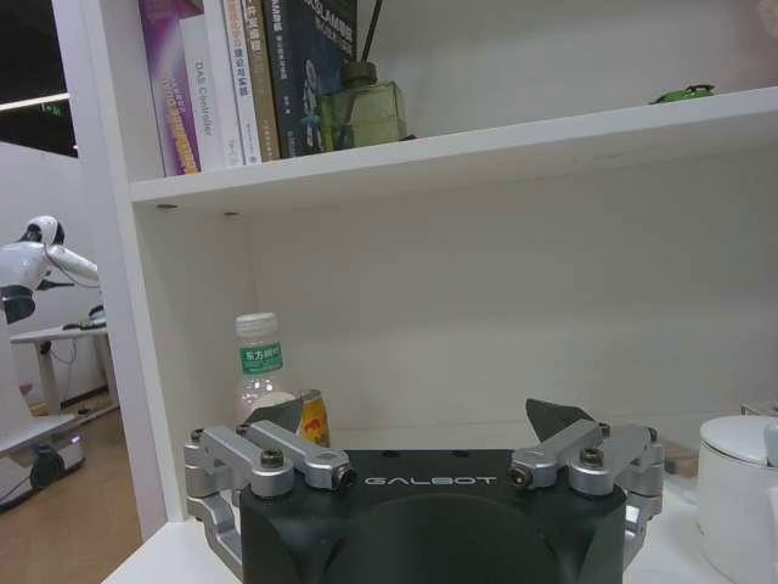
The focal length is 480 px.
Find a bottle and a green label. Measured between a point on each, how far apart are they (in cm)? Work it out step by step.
Bottle: pixel (362, 114), depth ~ 52.8 cm
Green label: pixel (258, 359), depth ~ 47.4 cm
Difference in the image plane ~ 28.2 cm
Depth difference = 52.8 - 47.4 = 5.4 cm
Total distance = sqrt(difference in the image plane**2 + depth difference**2) = sqrt(28.2**2 + 5.4**2) = 28.7 cm
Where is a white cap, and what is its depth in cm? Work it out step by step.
Location: (263, 323)
Opposite edges: (235, 326), (277, 322)
Size in pixels = sqrt((277 - 235)**2 + (326 - 322)**2) = 42 px
Real size ~ 4.0 cm
Distance from the camera = focal length * real size / size in pixels = 480 * 4.0 / 42 = 45.7 cm
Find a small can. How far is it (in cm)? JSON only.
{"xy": [314, 426], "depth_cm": 55.9}
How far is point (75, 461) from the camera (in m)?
2.622
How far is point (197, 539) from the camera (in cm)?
45.6
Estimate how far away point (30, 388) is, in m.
3.306
